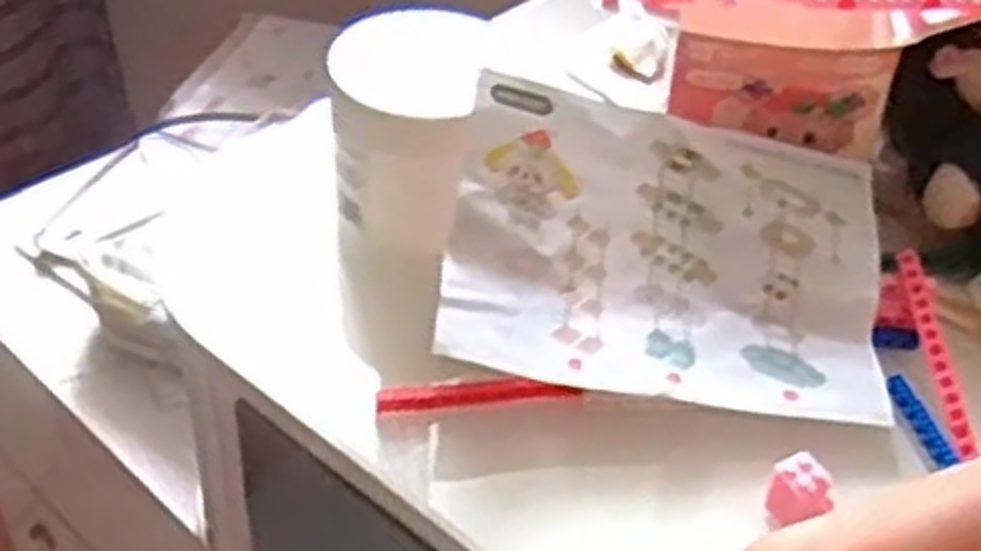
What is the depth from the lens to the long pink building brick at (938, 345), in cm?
47.5
